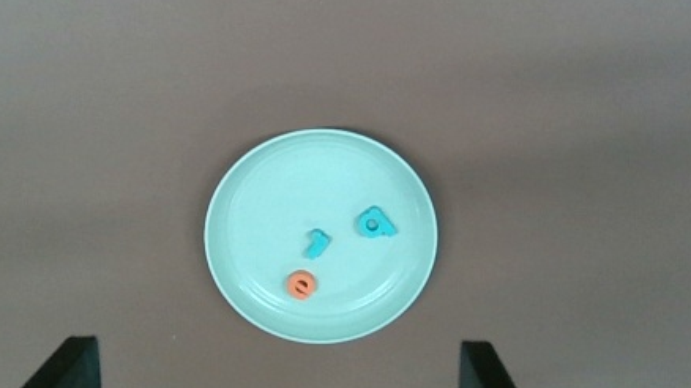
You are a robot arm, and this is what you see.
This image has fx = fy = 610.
Q1. how much do we shift the wrist sideways to center the fingers on the green plate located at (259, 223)
Answer in centimetres. Return JSON. Count right as positive.
A1. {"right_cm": -4.4}

Q2. Is the green plate beyond where the jaws end up after a 64 centimeters advance along their pointing direction? Return JSON.
A2. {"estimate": false}

